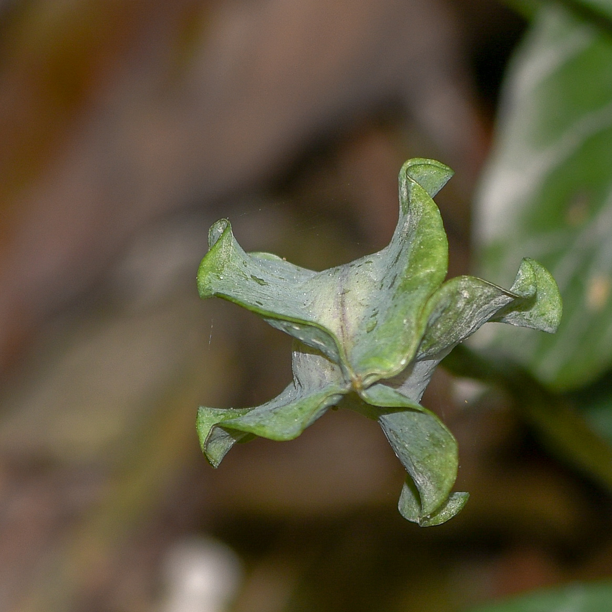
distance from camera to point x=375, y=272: 117 mm.
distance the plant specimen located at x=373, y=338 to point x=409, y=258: 7 mm.
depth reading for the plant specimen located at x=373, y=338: 110 mm.
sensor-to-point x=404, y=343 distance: 108 mm.
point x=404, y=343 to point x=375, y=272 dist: 11 mm.
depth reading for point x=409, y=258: 113 mm.
